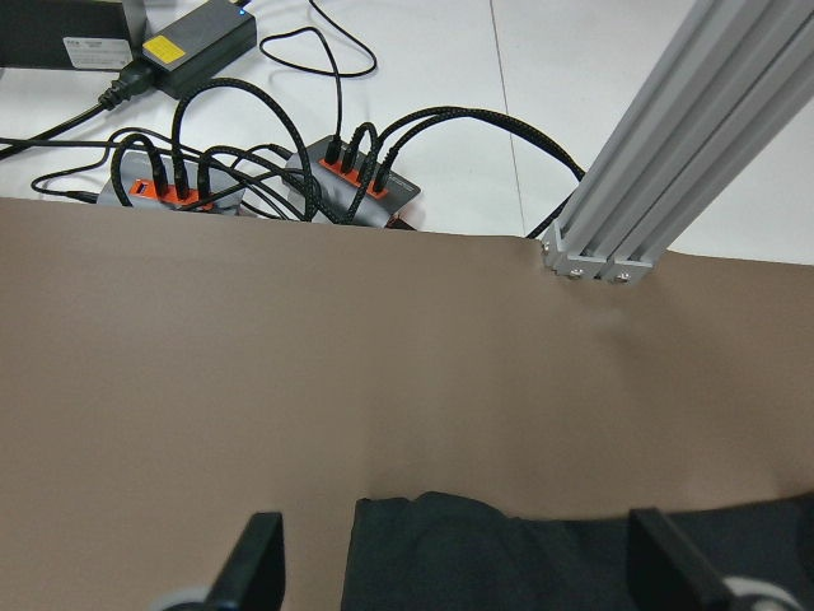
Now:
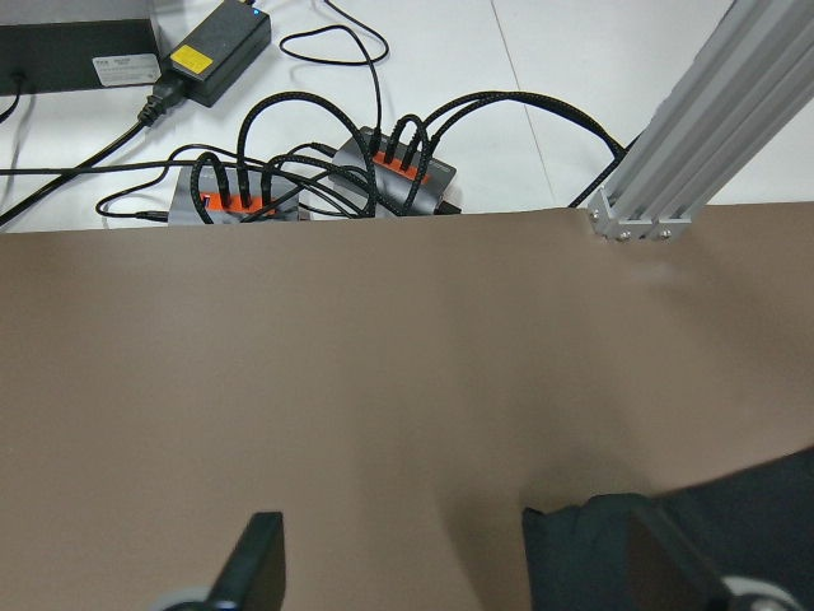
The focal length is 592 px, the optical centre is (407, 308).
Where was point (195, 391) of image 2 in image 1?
[60, 377]
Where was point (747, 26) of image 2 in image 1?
[695, 38]
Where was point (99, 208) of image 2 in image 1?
[36, 184]
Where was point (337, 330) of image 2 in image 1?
[234, 333]
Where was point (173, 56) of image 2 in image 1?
[146, 44]
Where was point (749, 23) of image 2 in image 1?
[697, 35]
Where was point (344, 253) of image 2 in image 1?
[261, 254]
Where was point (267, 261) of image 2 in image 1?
[177, 252]
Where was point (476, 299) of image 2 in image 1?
[397, 321]
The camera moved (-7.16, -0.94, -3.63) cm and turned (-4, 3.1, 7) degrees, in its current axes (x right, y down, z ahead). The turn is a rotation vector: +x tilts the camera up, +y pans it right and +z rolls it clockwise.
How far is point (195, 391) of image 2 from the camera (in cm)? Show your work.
In image 1: (60, 377)
Lens distortion: small
With the camera's turn undone = (60, 377) rotated by (4, -3.1, -7) degrees = (28, 382)
Parallax in x = 28 - 195 = -167 px
Pixels from centre = 28 - 407 = -379 px
Depth = (focal length * move right - pixels from centre * move ahead) / parallax = (592 * (-7.16) - (-379) * (-3.63)) / (-167) = (-4238.72 - 1375.77) / (-167) = -5614.49 / (-167) = 33.6 cm
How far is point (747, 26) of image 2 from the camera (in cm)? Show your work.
In image 1: (695, 38)
Lens distortion: small
With the camera's turn undone = (695, 38) rotated by (4, -3.1, -7) degrees = (629, -39)
Parallax in x = 629 - 747 = -118 px
Pixels from centre = 629 - 407 = 222 px
Depth = (focal length * move right - pixels from centre * move ahead) / parallax = (592 * (-7.16) - 222 * (-3.63)) / (-118) = (-4238.72 - (-805.86)) / (-118) = -3432.86 / (-118) = 29.1 cm
